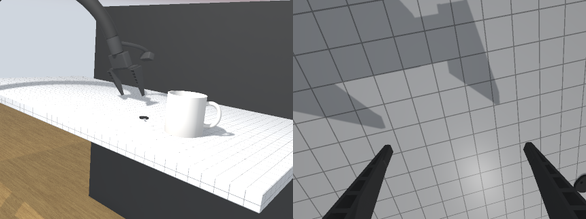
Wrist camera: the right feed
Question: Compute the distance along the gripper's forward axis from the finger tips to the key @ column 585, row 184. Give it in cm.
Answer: About 1.7 centimeters along the axis.

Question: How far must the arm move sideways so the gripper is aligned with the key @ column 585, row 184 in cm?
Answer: 16.7 centimeters to the right, approximately.

